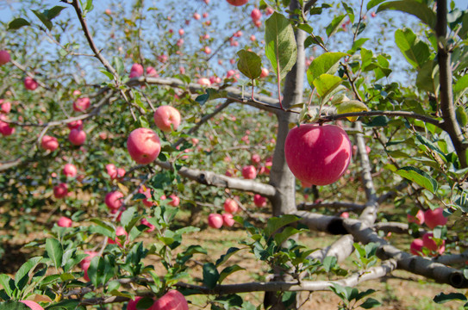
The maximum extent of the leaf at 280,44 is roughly 8 cm.
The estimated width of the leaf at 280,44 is 4 cm.
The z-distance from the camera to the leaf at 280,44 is 42 cm.
